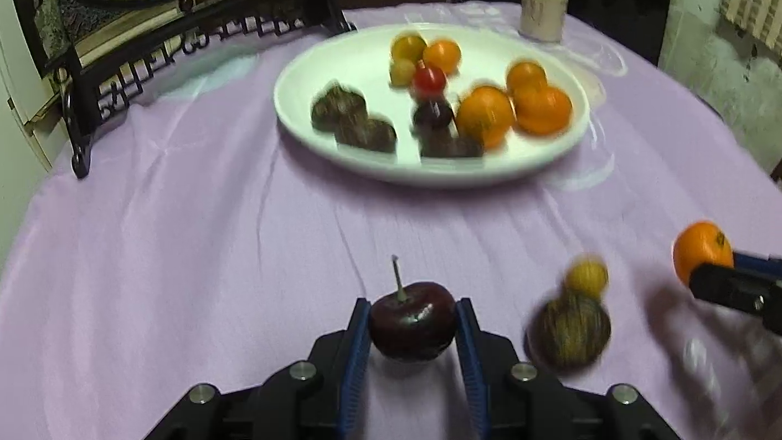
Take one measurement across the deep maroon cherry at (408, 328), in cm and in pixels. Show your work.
True size ≈ 2.9 cm
Opposite edges: (395, 359), (431, 281)
Apparent size = √((431 − 395)² + (359 − 281)²) = 86 px
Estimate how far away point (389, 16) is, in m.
0.465
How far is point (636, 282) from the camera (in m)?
0.167
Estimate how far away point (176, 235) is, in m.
0.187
